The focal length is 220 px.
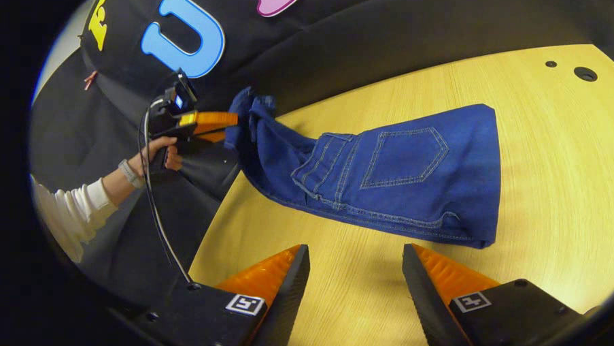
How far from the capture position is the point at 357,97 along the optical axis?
1.656 ft

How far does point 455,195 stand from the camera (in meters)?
0.19

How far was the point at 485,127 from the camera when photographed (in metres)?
0.19

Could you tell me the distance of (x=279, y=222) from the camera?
454 millimetres

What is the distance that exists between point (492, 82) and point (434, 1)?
20.3 cm

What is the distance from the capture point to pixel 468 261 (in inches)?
6.38

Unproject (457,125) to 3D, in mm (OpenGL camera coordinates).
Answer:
(193, 67, -226)

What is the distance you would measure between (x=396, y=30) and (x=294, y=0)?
8.55 inches

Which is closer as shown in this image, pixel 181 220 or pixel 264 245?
pixel 264 245

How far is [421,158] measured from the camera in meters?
0.25

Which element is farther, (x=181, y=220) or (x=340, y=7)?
(x=181, y=220)

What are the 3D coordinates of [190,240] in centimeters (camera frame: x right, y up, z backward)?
(-49.3, -31.7, -77.3)

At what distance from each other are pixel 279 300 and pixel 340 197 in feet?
0.80

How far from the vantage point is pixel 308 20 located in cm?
34.2

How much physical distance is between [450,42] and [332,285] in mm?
538

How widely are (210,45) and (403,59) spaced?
50.3 cm

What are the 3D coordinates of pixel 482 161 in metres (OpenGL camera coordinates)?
(0.187, 0.010, -0.179)

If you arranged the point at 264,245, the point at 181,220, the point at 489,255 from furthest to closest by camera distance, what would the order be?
the point at 181,220, the point at 264,245, the point at 489,255

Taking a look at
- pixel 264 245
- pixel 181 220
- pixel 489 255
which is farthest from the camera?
pixel 181 220

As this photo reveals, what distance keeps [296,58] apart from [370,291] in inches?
21.37

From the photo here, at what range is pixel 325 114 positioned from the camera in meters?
0.56

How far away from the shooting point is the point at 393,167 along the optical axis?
278 mm

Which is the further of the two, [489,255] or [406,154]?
[406,154]
